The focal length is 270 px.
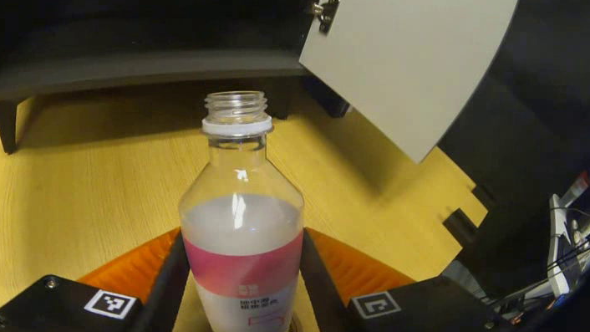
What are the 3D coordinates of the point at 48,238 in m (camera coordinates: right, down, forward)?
(-0.235, 0.100, 0.173)

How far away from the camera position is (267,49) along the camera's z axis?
0.351 m

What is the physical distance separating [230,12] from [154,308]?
0.560 m

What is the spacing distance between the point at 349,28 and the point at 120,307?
0.332 m

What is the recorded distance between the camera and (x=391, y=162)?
43.5cm

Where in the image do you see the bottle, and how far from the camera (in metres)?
(241, 220), 0.103 metres

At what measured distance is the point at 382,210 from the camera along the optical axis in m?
0.355

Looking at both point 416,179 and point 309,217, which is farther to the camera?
point 416,179

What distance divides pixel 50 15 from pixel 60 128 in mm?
256

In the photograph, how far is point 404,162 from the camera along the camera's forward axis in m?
0.447

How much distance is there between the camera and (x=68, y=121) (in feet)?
0.880

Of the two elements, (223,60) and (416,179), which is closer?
(223,60)

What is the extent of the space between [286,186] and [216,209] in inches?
1.33

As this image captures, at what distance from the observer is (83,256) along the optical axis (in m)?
0.184

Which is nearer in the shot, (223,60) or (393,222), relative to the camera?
(223,60)

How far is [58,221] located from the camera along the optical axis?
19.1 centimetres

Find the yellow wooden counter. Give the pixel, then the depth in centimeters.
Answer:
(87, 185), 23.2 centimeters

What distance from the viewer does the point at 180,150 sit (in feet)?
1.030

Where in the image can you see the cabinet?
(145, 59)

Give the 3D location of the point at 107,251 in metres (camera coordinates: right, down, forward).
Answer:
(-0.171, 0.104, 0.200)
